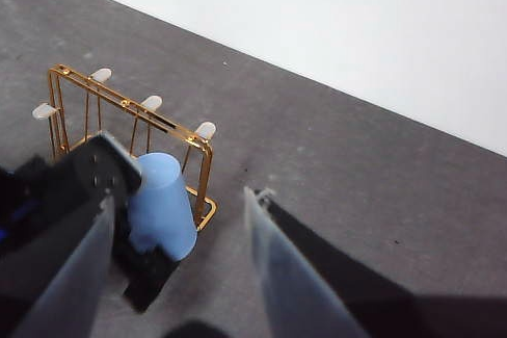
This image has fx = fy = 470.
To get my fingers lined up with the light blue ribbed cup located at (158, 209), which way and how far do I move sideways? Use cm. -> 3.2 cm left.
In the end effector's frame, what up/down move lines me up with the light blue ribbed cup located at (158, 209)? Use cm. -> 19.6 cm down.
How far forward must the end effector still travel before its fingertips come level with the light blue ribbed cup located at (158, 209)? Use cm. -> 30.9 cm.
